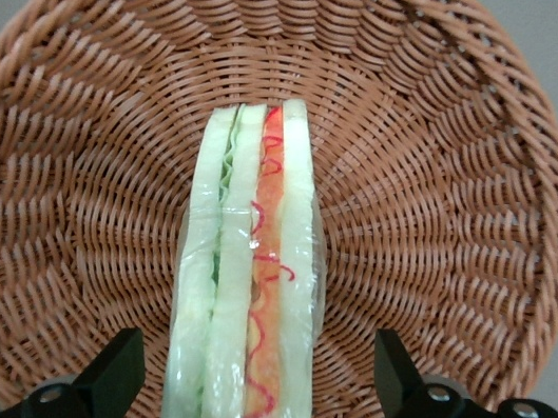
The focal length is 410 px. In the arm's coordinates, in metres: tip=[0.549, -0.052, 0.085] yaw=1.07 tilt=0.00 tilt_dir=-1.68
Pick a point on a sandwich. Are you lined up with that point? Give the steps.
Sandwich: at (253, 265)
Going straight down, the gripper lands at: (262, 337)
Gap right in the image ≈ -0.002 m
Gap up in the image ≈ 0.034 m
Image right, in the arm's axes = (cos(yaw), sin(yaw)) = (cos(1.07), sin(1.07)) = (0.480, 0.877)
Image up, in the arm's axes = (-sin(yaw), cos(yaw)) = (-0.877, 0.480)
Move = gap right × image right + gap up × image up = -0.002 × (0.480, 0.877) + 0.034 × (-0.877, 0.480) = (-0.031, 0.015) m
Target = tip + move = (0.549, -0.052) + (-0.031, 0.015) = (0.518, -0.037) m
Distance to move = √((-0.031)² + 0.015²) = 0.034 m
Lined up (within 0.02 m)? 0.034 ≥ 0.02, so no
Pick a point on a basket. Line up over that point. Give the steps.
Basket: at (459, 159)
Going straight down, the gripper lands at: (262, 337)
Gap right in the image ≈ 0.099 m
Gap up in the image ≈ 0.067 m
Image right, in the arm's axes = (cos(yaw), sin(yaw)) = (cos(1.07), sin(1.07)) = (0.480, 0.877)
Image up, in the arm's axes = (-sin(yaw), cos(yaw)) = (-0.877, 0.480)
Move = gap right × image right + gap up × image up = 0.099 × (0.480, 0.877) + 0.067 × (-0.877, 0.480) = (-0.011, 0.119) m
Target = tip + move = (0.549, -0.052) + (-0.011, 0.119) = (0.538, 0.067) m
Distance to move = √((-0.011)² + 0.119²) = 0.120 m
Already lined up (within 0.02 m)? 0.120 ≥ 0.02, so no
